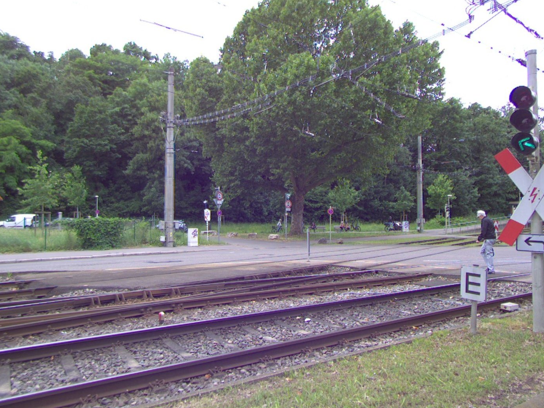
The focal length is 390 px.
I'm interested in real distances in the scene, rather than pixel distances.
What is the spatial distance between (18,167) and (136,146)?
49.4ft

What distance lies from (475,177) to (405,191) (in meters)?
16.7

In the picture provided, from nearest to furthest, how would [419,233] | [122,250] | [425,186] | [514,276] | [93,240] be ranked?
1. [514,276]
2. [122,250]
3. [93,240]
4. [419,233]
5. [425,186]

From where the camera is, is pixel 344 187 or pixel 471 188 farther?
pixel 471 188

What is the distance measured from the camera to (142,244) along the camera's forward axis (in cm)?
2268

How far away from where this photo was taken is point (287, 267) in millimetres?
12483

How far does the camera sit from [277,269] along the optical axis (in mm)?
11995

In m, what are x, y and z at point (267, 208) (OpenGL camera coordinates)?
(-0.75, -0.61, -58.00)

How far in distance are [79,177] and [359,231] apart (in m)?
33.1

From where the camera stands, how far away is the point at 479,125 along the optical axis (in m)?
65.3

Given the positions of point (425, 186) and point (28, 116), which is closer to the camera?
point (28, 116)

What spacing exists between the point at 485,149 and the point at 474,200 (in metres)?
7.84

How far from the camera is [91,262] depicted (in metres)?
14.1

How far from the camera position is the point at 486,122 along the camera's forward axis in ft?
211

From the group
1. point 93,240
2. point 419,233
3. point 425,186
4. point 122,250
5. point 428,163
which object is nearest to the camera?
point 122,250

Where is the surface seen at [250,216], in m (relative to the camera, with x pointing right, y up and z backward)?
(-3.27, -1.74, -57.45)

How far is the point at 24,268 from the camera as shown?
38.2 ft

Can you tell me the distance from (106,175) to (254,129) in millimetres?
37725

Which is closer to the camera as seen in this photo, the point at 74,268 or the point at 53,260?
the point at 74,268

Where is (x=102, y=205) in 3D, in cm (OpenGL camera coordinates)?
(-2262, -15, -4984)

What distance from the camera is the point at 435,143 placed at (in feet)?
210

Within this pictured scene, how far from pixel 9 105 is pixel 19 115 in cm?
712

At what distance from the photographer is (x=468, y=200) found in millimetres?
60310
